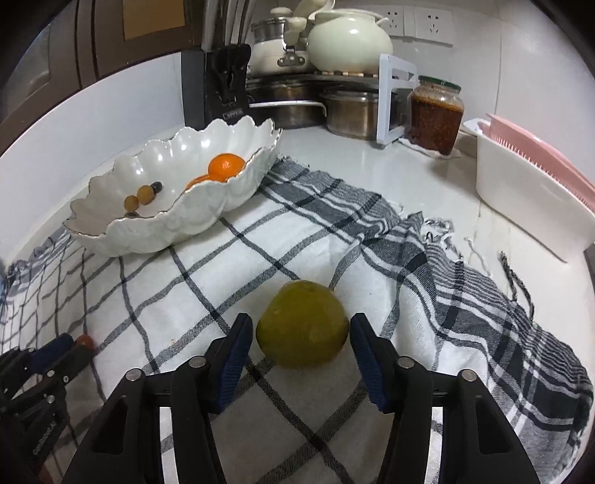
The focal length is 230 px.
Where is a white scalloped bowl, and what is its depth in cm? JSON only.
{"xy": [231, 194], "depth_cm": 17.0}
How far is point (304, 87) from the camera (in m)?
0.374
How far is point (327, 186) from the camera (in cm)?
25.2
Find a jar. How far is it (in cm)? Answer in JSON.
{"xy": [435, 115], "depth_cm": 28.5}
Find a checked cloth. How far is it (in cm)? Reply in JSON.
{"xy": [428, 298], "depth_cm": 12.9}
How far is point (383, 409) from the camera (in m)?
0.061
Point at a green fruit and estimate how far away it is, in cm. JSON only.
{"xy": [304, 324], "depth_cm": 9.4}
